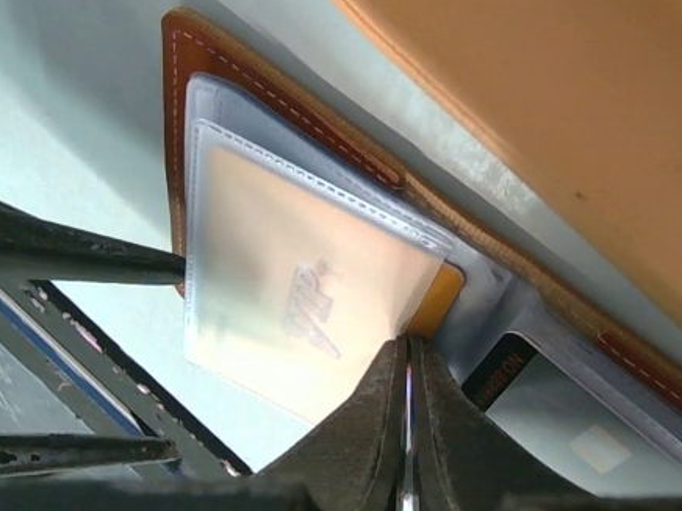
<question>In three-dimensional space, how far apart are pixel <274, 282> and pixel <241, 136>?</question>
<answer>1.4in</answer>
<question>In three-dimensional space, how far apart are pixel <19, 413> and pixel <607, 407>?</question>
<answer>20.6in</answer>
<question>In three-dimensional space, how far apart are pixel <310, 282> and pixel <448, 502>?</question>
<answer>3.4in</answer>
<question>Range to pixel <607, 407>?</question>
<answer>4.3in</answer>
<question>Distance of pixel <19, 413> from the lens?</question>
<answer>21.2in</answer>
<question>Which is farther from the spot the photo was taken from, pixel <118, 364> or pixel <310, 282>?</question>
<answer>Pixel <118, 364></answer>
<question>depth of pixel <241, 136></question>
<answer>5.3in</answer>
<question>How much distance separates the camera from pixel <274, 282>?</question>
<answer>6.1in</answer>
